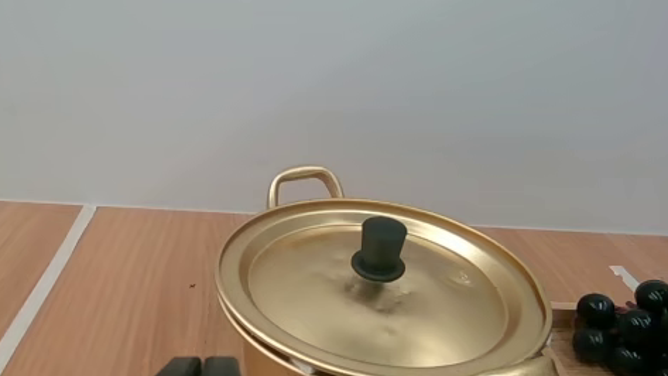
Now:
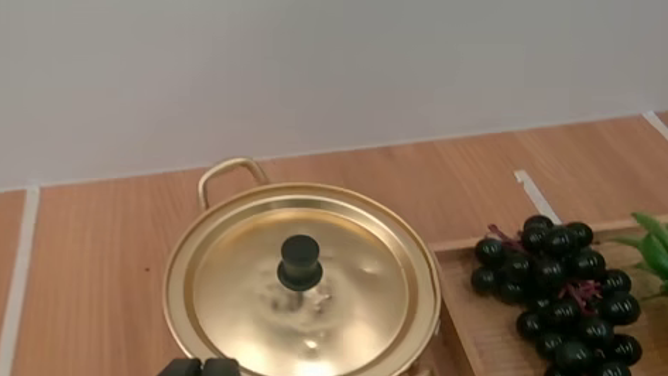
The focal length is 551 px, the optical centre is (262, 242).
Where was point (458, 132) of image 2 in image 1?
[543, 224]
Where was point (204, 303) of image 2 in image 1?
[260, 281]
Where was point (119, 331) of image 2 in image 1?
[148, 335]
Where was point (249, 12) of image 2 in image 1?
[346, 48]
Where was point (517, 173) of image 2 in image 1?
[613, 267]
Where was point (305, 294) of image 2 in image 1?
[383, 285]
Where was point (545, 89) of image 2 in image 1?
[642, 190]
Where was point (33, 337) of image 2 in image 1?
[50, 324]
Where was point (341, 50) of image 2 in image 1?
[430, 106]
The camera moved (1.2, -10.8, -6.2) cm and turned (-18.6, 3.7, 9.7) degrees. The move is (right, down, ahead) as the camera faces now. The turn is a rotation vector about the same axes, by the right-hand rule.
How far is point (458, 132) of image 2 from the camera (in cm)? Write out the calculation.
Match in image 1: (543, 224)
Lens distortion: small
With the camera's turn undone = (543, 224) rotated by (18.6, -3.7, -9.7) degrees = (497, -8)
Shift in y = -8 - 132 = -140 px
Pixels from centre = -8 - 242 = -250 px
Depth = (focal length * move down - pixels from centre * move ahead) / shift = (551 * (-10.8) - (-250) * (-6.2)) / (-140) = (-5950.8 - 1550) / (-140) = -7500.8 / (-140) = 53.6 cm
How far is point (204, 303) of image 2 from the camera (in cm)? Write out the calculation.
Match in image 1: (260, 281)
Lens distortion: small
With the camera's turn undone = (260, 281) rotated by (18.6, -3.7, -9.7) degrees = (215, 103)
Shift in y = 103 - 303 = -200 px
Pixels from centre = 103 - 242 = -139 px
Depth = (focal length * move down - pixels from centre * move ahead) / shift = (551 * (-10.8) - (-139) * (-6.2)) / (-200) = (-5950.8 - 861.8) / (-200) = -6812.6 / (-200) = 34.1 cm
